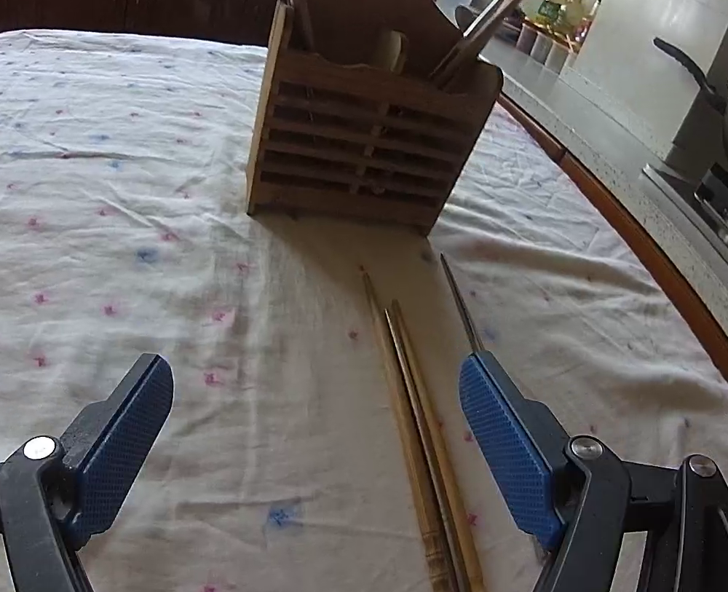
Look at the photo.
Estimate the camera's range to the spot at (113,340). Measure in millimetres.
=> 191 mm.
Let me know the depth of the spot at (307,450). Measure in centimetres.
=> 19.2 cm.
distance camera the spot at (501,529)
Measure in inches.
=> 7.6 in.
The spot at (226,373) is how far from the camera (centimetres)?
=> 20.3 cm.
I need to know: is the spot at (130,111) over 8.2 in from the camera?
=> Yes.
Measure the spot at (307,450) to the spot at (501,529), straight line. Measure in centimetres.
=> 10.4 cm.
